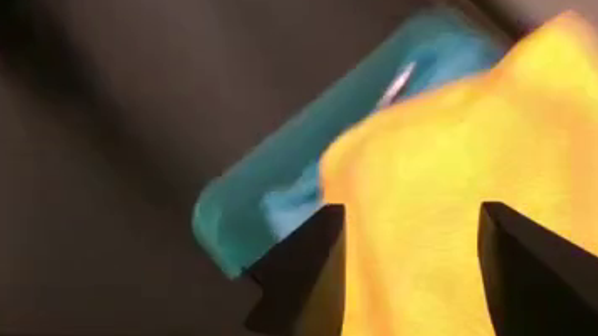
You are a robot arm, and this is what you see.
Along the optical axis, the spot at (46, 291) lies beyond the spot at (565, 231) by 152mm.
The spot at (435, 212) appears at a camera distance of 248mm.
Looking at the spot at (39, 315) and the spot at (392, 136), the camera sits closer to the spot at (392, 136).
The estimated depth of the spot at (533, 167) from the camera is 233mm.
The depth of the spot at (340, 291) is 93mm.
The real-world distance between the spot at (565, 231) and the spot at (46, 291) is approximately 316mm.
